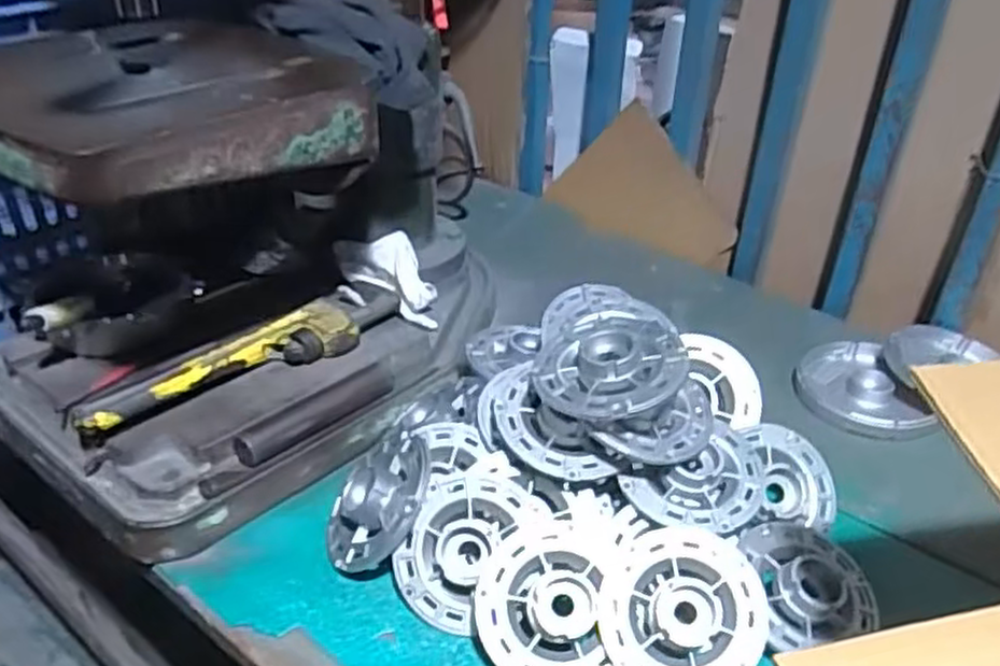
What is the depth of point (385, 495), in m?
0.599
